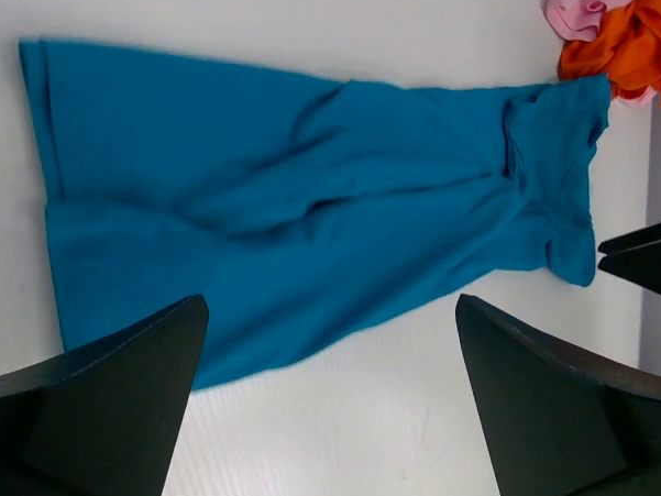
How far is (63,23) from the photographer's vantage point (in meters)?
0.200

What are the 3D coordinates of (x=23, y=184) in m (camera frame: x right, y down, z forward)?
(-0.139, -0.029, 0.195)

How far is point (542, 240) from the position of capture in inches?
18.15

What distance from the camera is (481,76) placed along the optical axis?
1.306 ft

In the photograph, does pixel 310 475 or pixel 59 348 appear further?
pixel 310 475

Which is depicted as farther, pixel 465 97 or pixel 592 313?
pixel 592 313

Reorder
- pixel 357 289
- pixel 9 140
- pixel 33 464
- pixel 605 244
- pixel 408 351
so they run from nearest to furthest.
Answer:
pixel 33 464
pixel 9 140
pixel 357 289
pixel 408 351
pixel 605 244

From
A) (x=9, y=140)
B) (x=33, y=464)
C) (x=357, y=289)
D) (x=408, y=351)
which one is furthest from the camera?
(x=408, y=351)

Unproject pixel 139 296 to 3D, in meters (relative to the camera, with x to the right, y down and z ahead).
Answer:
(-0.098, 0.025, 0.221)

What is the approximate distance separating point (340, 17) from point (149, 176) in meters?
0.173

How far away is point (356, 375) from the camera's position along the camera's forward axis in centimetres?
33.4

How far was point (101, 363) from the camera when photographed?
0.286 feet

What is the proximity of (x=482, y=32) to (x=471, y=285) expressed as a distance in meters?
0.235

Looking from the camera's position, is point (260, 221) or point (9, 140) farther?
point (260, 221)

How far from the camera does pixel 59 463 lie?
7.2cm

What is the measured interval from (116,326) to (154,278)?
30mm

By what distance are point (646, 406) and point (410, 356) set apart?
323mm

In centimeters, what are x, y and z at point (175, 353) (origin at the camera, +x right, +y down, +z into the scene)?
(-4.4, 3.0, 12.3)

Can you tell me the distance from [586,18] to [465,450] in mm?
500

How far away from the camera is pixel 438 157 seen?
13.48 inches

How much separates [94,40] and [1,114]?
5.5 cm

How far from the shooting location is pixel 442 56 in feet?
1.191

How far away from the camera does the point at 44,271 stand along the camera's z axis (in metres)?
0.203
